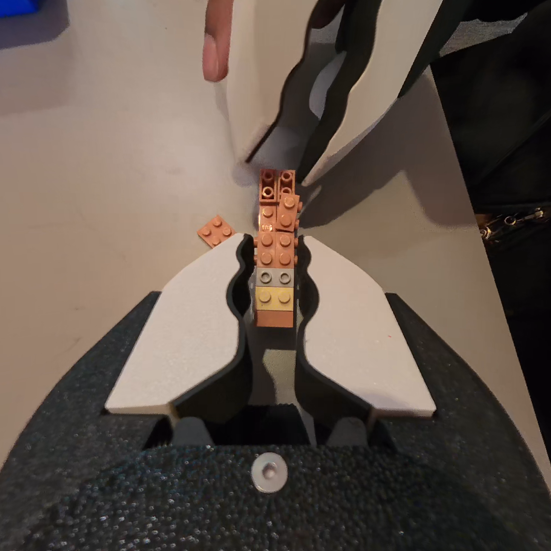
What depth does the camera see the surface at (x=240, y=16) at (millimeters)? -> About 100 millimetres.
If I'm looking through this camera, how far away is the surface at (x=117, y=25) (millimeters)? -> 214 millimetres.
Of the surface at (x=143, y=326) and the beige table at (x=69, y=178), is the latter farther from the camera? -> Yes.
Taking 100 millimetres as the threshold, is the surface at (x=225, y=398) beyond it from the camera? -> No.
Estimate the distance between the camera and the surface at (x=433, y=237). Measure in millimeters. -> 178 millimetres.
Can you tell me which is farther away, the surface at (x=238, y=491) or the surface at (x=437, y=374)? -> The surface at (x=437, y=374) is farther.
